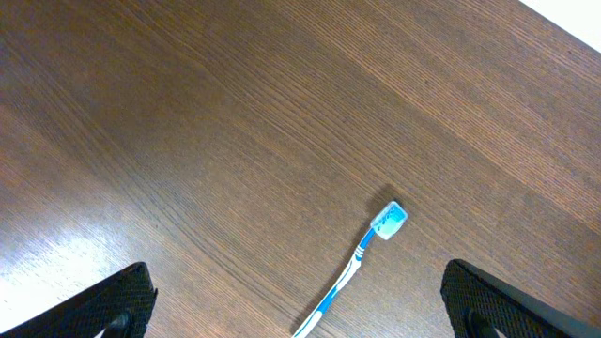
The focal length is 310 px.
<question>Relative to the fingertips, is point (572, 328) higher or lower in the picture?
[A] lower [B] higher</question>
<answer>A</answer>
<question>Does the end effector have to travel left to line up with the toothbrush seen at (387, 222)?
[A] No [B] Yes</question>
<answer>A</answer>
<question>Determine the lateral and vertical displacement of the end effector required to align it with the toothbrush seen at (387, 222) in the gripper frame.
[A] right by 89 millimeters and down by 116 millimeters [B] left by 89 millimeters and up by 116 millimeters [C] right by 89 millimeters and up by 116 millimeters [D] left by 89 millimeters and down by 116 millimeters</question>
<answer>A</answer>
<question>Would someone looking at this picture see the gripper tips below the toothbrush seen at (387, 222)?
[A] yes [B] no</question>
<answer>A</answer>
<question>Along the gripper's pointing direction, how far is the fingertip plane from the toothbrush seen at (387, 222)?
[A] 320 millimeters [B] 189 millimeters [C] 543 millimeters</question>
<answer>B</answer>
